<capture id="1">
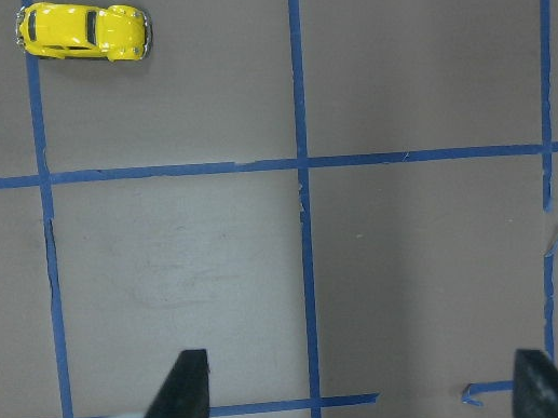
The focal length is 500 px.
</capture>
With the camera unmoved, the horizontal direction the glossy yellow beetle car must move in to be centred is right.
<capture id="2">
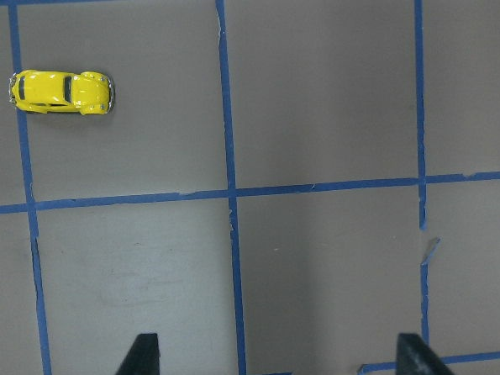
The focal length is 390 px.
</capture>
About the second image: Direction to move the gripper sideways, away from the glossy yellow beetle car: right.
